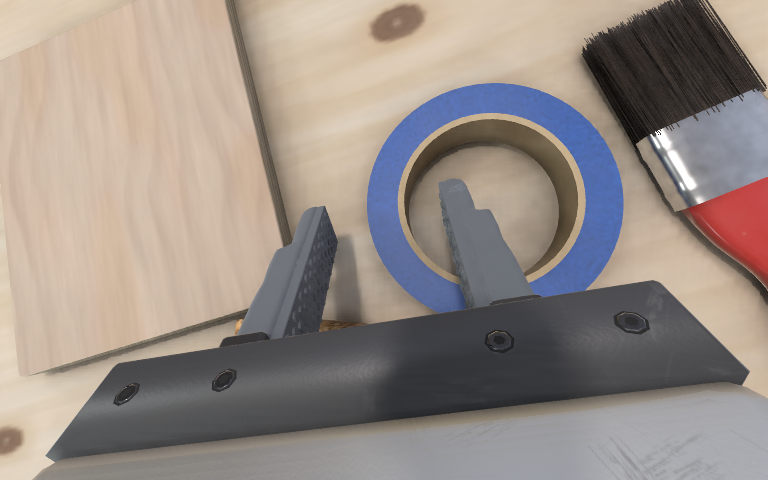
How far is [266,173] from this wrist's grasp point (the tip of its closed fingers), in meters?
0.08

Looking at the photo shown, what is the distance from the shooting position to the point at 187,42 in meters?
0.21

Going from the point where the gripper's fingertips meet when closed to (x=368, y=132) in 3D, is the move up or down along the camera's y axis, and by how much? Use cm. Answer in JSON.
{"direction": "up", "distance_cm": 5.0}

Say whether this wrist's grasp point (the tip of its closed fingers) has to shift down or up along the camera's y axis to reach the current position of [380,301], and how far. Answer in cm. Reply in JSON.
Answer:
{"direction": "down", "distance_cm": 4.5}

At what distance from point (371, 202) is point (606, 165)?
105 mm

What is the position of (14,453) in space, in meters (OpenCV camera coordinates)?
(-0.222, 0.129, 0.207)

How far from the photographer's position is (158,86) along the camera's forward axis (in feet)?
0.68

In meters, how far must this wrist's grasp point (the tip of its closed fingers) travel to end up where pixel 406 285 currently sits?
0.03

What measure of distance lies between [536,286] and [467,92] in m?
0.10

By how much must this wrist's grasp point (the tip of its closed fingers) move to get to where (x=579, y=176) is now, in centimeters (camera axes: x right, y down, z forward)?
(8.5, -1.6, -0.1)

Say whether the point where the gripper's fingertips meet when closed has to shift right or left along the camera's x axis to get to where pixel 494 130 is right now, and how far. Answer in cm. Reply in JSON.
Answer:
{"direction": "right", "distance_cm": 5.4}

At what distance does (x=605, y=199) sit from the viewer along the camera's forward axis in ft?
0.49

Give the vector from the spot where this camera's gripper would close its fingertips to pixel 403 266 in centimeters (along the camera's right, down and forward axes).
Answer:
(0.8, 2.4, 0.6)

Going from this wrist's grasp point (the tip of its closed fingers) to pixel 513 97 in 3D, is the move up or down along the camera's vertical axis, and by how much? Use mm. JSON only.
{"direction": "up", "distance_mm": 54}

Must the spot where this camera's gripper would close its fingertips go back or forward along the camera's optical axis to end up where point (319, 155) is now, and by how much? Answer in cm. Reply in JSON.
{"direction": "forward", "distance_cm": 4.8}

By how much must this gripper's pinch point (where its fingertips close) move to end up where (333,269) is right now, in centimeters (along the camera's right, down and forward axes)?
(-2.8, 2.8, 3.8)

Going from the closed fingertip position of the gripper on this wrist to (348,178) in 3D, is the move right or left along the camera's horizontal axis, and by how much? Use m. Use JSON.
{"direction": "left", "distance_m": 0.021}

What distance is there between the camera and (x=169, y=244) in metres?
0.19

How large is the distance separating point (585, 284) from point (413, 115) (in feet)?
0.35

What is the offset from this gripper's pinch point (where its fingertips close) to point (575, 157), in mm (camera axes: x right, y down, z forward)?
(84, -25, 0)
